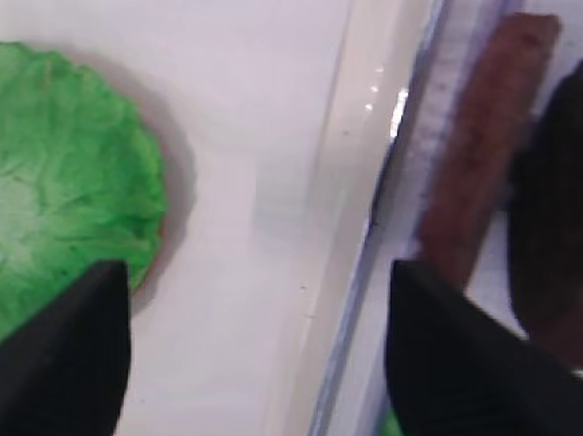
From where the camera stands, is pixel (163, 37) or pixel (127, 433) closer? Answer in a sentence.
Pixel (163, 37) is in front.

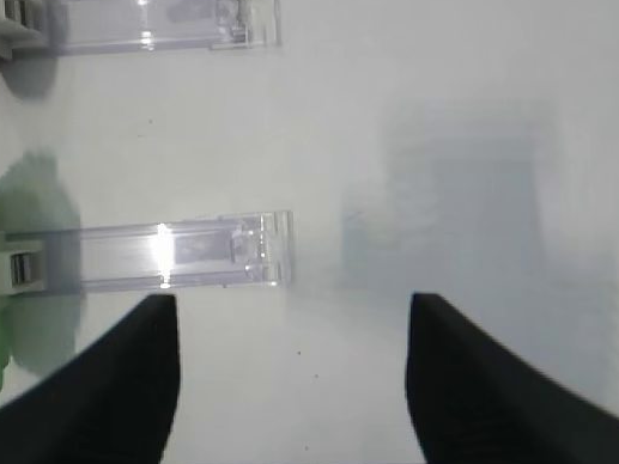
From where the camera stands, is pixel (40, 457) or pixel (544, 340) closer? Answer in a sentence.
Pixel (40, 457) is in front.

